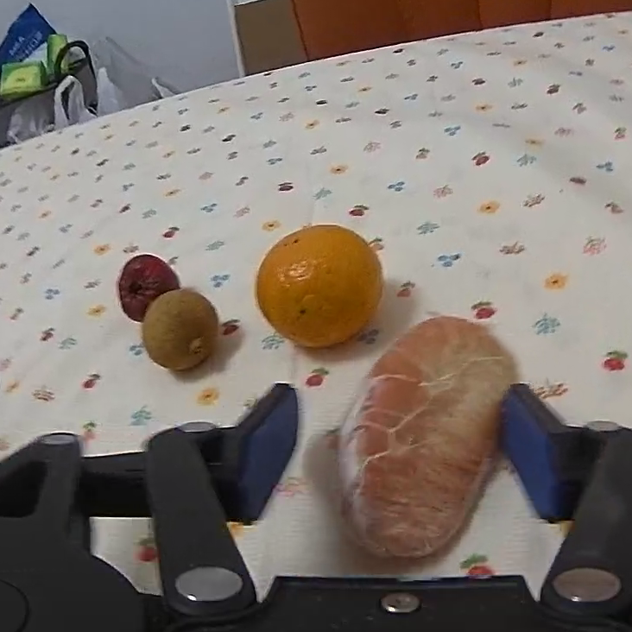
Query: Check whether the peeled pomelo segment at pixel (417, 440) measures more than 7 cm from side to side.
Result: no
Query: How far would I have to move to get from the small dark red fruit at pixel (144, 277) to the peeled pomelo segment at pixel (417, 440) in a straight line?
Result: approximately 14.4 cm
